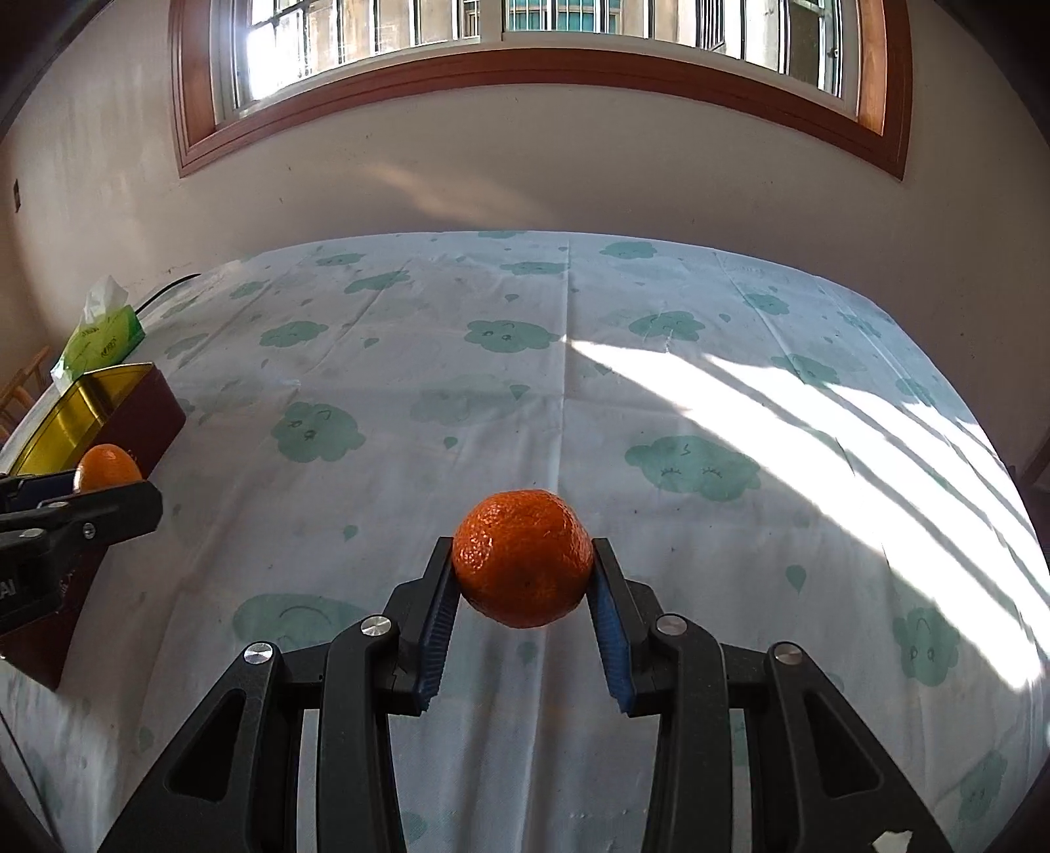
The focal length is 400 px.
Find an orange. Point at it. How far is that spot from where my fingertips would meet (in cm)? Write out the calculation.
Where the fingertips would meet: at (525, 557), depth ≈ 12.9 cm
Orange: at (523, 555), depth ≈ 9.6 cm
Ahead = object depth - fingertip depth = 9.6 - 12.9 = -3.3 cm
Right of the fingertips ≈ -0.1 cm
Down from the fingertips ≈ -1.0 cm
Total distance = √(ahead² + right² + down²) = √((-3.3)² + (-0.1)² + (-1.0)²) = 3.4 cm
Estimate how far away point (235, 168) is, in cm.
54.7
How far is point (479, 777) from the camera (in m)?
0.096
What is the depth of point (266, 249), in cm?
69.1
